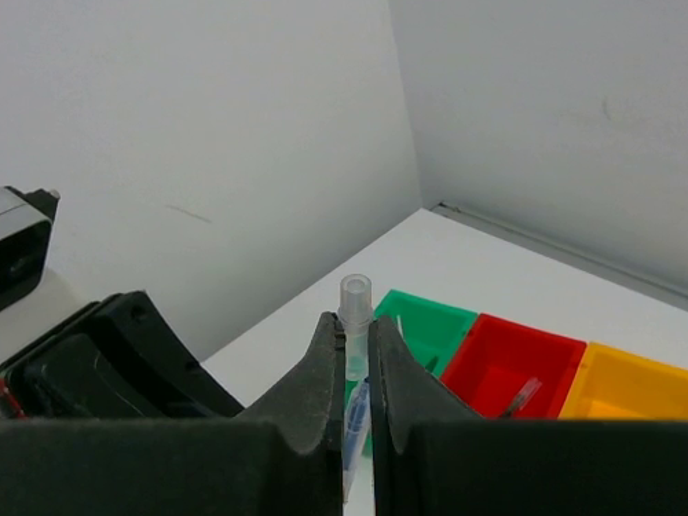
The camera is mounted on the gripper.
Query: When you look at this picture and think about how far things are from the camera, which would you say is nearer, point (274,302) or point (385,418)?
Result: I'd say point (385,418).
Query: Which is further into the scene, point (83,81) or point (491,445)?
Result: I think point (83,81).
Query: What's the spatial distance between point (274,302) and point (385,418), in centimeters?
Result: Looks like 88.2 centimeters.
